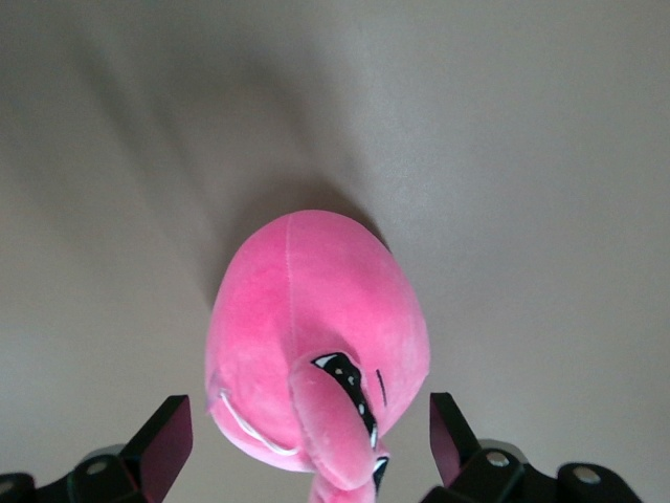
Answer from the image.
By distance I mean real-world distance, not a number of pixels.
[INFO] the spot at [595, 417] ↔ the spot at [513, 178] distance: 272 mm.
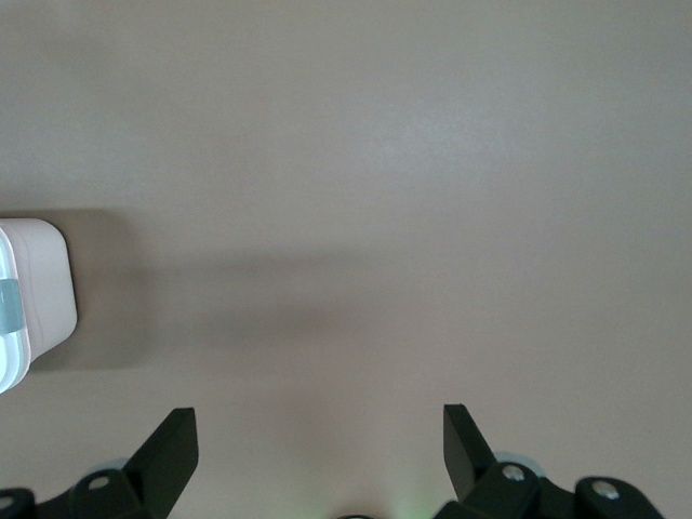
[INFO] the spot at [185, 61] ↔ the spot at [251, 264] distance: 304 mm.
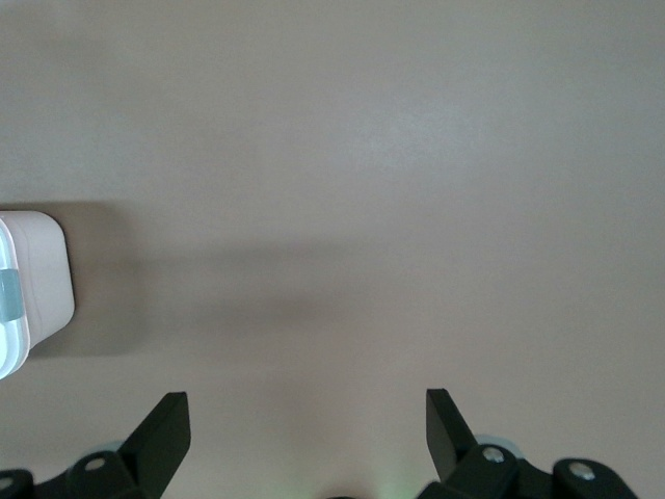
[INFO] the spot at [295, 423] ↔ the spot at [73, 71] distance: 657 mm.
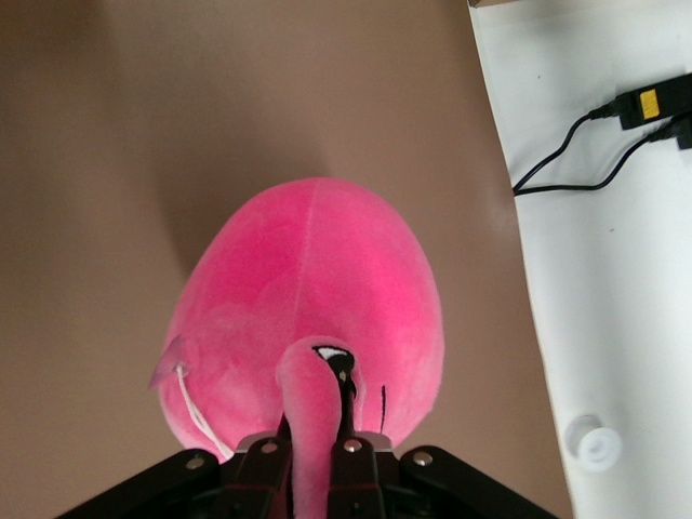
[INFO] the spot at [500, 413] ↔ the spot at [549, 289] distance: 163 mm.
